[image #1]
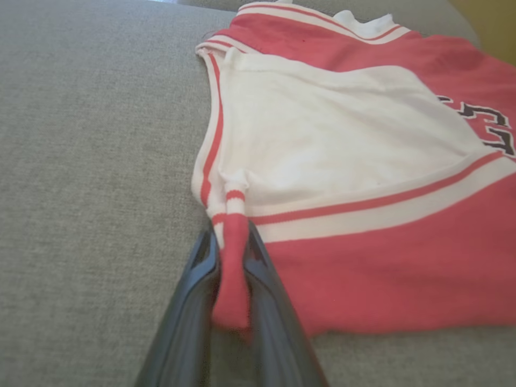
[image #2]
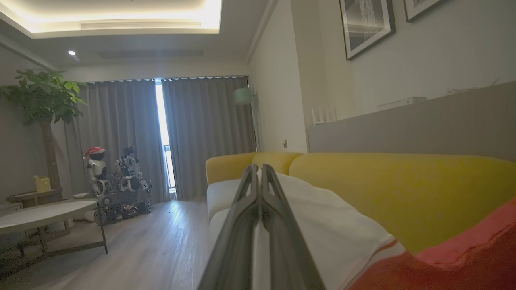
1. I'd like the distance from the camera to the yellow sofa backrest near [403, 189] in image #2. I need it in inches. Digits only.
23.8
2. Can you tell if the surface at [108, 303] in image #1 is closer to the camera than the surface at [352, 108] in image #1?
yes
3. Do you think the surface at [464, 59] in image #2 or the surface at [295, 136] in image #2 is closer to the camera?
surface at [464, 59] in image #2
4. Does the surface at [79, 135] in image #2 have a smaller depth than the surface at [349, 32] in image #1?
no
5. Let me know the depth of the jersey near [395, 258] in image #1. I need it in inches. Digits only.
4.0
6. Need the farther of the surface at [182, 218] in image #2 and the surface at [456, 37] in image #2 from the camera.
surface at [182, 218] in image #2
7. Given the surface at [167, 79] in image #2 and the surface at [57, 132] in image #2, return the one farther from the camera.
surface at [167, 79] in image #2
